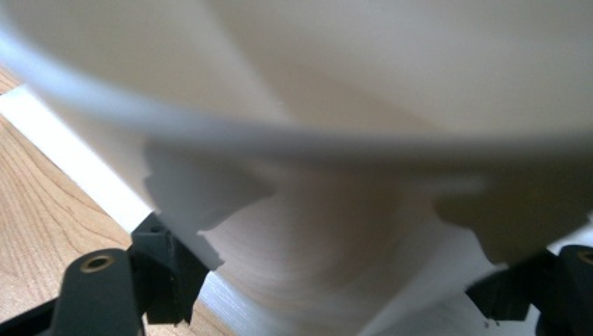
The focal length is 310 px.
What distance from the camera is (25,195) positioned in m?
0.148

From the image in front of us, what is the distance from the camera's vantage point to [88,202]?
14.3cm

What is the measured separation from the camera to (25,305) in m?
0.118

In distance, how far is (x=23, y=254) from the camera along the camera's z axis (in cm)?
13.0

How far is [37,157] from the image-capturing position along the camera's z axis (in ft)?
0.531

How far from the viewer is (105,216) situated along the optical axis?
0.136 metres

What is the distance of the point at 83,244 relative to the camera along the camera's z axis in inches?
5.20

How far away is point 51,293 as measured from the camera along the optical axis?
120 millimetres

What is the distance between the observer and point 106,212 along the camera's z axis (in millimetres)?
135
